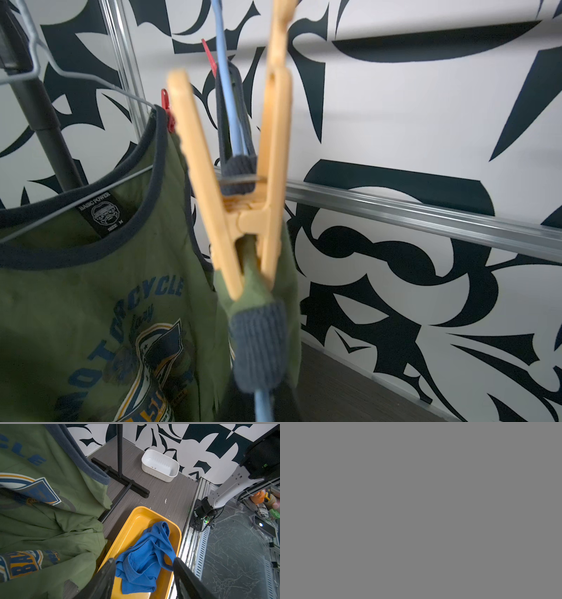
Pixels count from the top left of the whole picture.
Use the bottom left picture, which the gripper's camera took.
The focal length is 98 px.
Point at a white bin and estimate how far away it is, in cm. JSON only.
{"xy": [160, 465], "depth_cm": 71.5}
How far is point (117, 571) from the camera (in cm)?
38.0
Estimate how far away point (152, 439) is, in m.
0.720
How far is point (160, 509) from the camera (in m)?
0.564
